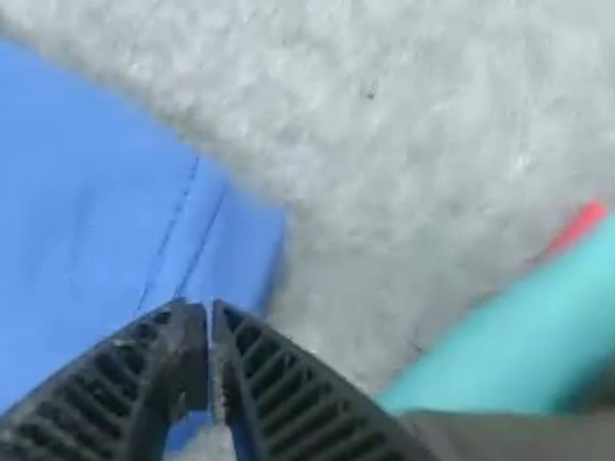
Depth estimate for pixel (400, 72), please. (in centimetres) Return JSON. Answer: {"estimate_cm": 18.2}
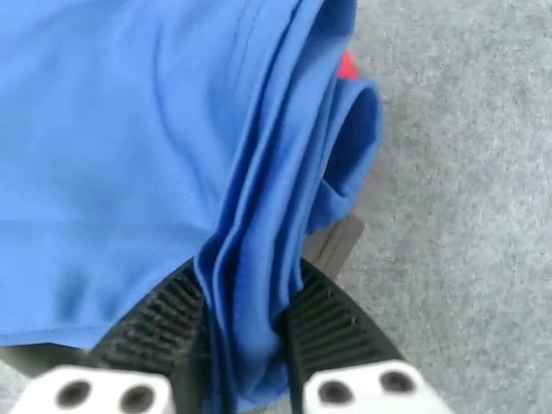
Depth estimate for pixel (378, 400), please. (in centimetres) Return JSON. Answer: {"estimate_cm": 7.2}
